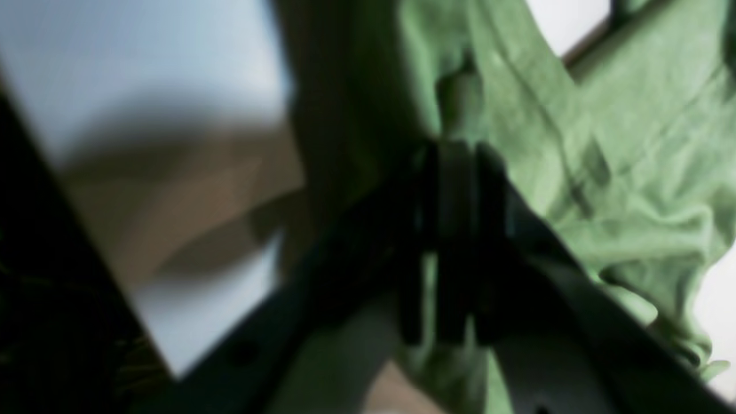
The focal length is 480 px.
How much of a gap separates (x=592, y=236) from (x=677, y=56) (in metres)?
0.081

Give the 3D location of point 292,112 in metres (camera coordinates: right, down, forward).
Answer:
(-0.019, -0.024, 0.128)

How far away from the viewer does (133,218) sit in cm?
11.8

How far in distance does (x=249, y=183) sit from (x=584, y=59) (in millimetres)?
125

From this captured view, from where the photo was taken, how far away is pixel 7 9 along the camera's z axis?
9.4 cm

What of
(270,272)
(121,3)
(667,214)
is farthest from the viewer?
(667,214)

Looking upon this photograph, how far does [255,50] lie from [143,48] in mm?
23

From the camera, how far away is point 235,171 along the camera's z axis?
4.96 inches

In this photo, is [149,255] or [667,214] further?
[667,214]

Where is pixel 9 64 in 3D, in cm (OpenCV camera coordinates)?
(-6.4, -2.6, 9.7)

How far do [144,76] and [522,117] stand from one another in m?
0.102

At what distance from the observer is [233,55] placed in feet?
0.379

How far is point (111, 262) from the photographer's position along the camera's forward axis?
0.389ft

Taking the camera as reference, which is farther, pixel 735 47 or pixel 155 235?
pixel 735 47

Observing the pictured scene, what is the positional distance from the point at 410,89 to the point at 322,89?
0.024 m

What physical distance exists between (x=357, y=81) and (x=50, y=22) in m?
0.062

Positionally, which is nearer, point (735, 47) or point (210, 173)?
point (210, 173)

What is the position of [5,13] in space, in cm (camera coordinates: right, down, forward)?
(-6.3, -3.4, 9.4)

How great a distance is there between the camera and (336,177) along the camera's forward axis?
14.0 cm

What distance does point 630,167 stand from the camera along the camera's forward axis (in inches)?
7.09

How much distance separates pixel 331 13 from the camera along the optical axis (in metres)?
0.122

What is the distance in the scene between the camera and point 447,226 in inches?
3.80

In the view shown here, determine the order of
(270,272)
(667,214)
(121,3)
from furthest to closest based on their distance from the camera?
(667,214), (270,272), (121,3)
